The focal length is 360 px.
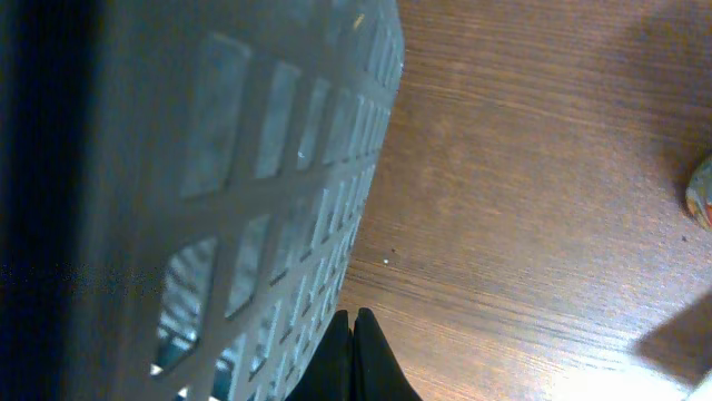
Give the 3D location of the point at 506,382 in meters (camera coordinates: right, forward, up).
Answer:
(0.121, 0.291, -0.147)

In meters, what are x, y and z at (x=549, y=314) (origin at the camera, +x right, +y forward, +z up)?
(0.146, 0.273, -0.086)

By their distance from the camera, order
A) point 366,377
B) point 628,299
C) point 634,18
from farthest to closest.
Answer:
point 628,299 > point 634,18 > point 366,377

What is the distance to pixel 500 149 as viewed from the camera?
268 millimetres

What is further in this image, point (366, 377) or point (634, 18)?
point (634, 18)

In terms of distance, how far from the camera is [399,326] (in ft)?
1.026

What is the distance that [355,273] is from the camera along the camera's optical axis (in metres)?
0.318

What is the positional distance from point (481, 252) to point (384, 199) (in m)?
0.087

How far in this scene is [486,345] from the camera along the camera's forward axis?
292 mm

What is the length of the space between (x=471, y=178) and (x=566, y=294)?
0.111 metres

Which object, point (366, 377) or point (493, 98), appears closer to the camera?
point (366, 377)

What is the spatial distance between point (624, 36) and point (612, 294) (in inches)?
6.99

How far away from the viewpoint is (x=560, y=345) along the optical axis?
0.274 meters

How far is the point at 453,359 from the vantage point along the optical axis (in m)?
0.302

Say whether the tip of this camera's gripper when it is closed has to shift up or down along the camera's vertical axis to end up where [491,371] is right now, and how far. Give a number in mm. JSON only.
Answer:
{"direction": "down", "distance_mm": 105}

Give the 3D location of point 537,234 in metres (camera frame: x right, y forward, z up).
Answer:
(0.134, 0.268, -0.025)

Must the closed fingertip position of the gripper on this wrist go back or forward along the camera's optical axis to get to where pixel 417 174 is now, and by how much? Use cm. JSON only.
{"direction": "forward", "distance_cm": 19.5}

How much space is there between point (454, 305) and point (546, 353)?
3.03 inches

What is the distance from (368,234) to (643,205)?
19.9 centimetres

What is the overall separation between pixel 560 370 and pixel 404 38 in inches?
11.14

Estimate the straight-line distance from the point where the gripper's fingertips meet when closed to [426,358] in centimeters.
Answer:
24.4

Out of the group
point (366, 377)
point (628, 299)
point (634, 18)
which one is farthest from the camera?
point (628, 299)

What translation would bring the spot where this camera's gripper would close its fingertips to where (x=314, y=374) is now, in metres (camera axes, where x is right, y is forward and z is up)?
(-0.007, -0.031, 0.003)

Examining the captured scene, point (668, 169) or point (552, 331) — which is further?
point (552, 331)

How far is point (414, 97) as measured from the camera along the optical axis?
0.925 ft

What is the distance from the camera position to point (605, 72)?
24.1 centimetres

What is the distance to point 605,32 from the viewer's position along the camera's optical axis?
0.238 metres
